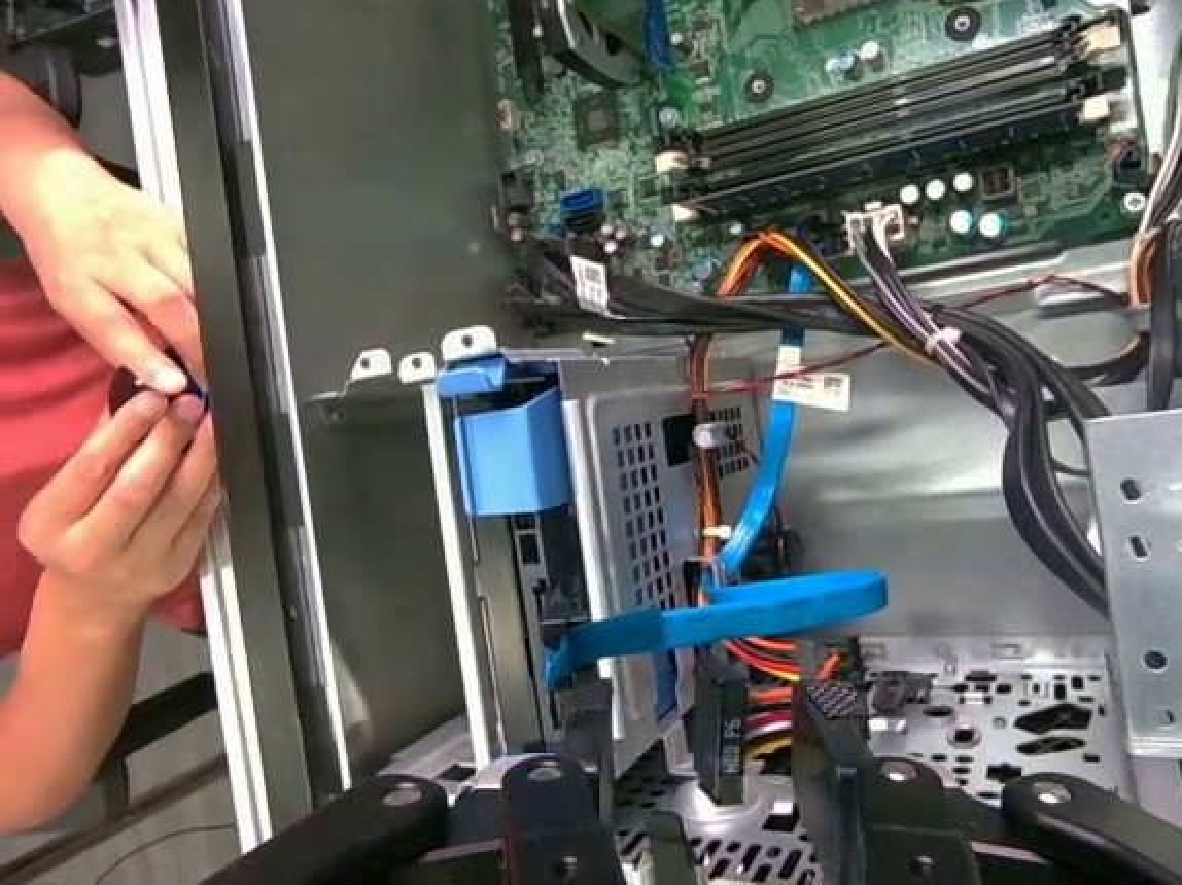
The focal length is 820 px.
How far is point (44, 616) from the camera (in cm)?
50.5
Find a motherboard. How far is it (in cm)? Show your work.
Location: (729, 66)
Opposite edges: (501, 94), (1131, 94)
Size in pixels = 1131 - 501 = 630 px
Actual size ≈ 25.0 cm
Distance from the camera = focal length × actual size / size in pixels = 820 × 25.0 / 630 = 32.5 cm
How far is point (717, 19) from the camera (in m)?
0.323
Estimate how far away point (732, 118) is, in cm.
32.2
